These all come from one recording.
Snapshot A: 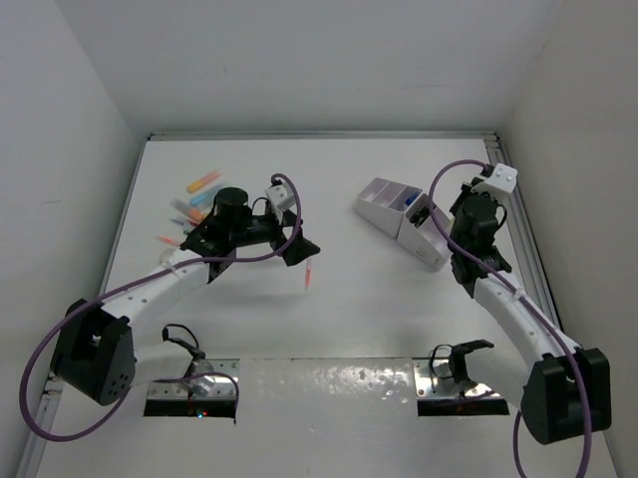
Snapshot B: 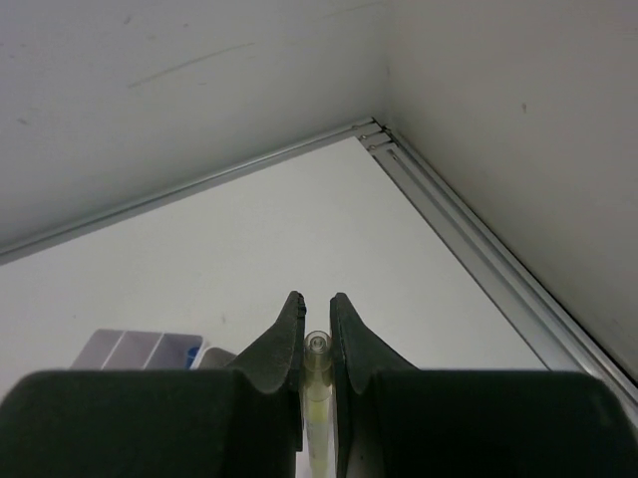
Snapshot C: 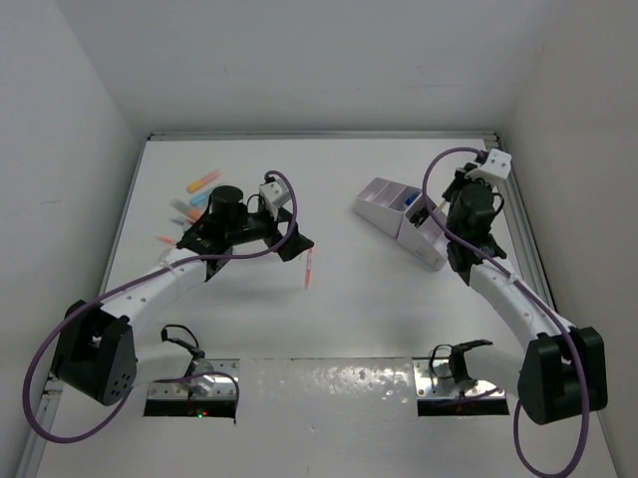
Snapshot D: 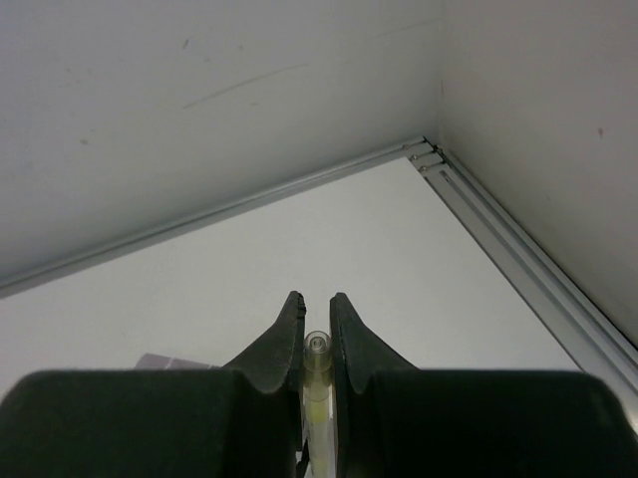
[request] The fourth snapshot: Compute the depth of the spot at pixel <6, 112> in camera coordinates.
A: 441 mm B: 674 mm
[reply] A
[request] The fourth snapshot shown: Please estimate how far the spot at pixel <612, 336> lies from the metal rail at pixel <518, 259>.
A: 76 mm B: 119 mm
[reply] B
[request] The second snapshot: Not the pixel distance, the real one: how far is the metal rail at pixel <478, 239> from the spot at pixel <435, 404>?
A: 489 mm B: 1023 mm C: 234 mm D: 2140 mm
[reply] A
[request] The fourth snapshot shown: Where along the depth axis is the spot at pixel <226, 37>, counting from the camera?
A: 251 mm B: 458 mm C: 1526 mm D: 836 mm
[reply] B
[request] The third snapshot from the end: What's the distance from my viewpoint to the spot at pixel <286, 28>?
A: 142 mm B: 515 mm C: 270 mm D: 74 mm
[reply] B
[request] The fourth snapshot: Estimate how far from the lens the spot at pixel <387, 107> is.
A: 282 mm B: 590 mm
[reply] B
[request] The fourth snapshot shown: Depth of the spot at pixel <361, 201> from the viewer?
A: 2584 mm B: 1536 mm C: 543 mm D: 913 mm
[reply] C
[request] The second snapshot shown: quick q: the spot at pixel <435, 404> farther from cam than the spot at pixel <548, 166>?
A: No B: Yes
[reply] A
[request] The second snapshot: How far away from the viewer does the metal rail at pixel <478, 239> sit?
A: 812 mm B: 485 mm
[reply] B
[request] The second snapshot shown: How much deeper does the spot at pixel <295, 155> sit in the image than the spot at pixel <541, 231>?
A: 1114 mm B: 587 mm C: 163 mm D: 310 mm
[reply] C
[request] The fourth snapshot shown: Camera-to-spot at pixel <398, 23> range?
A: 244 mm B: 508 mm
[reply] B
